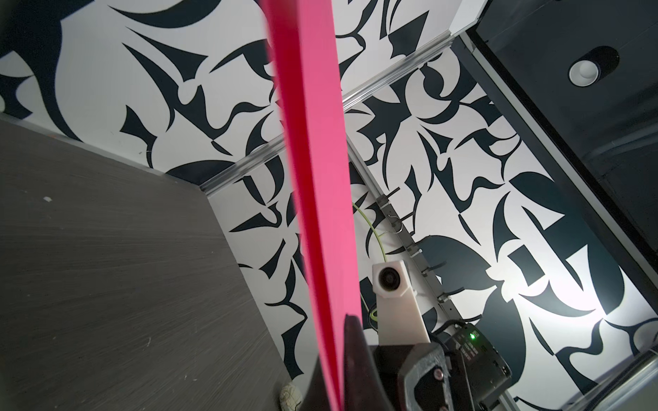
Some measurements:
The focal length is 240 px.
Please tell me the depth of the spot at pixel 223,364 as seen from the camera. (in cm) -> I'd say 44.9 cm.
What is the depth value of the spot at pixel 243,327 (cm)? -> 57.4 cm or so.
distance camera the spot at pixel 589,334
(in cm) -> Depth: 62.4 cm.
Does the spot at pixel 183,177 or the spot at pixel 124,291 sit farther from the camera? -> The spot at pixel 183,177 is further away.
